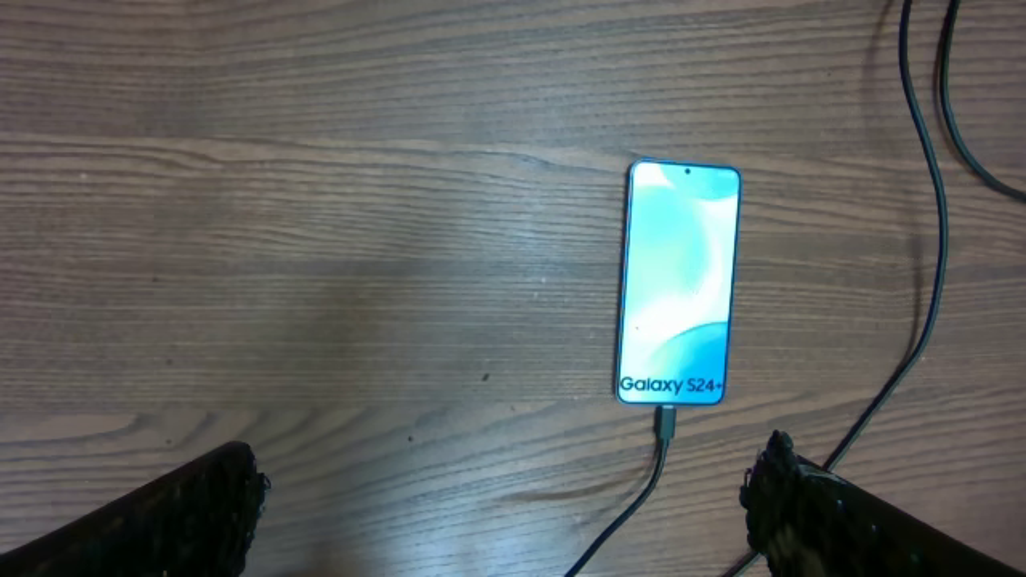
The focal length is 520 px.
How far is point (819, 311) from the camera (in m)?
0.363
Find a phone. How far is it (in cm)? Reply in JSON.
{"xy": [682, 194], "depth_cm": 33.4}
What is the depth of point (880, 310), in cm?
36.9
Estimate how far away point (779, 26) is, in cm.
34.4
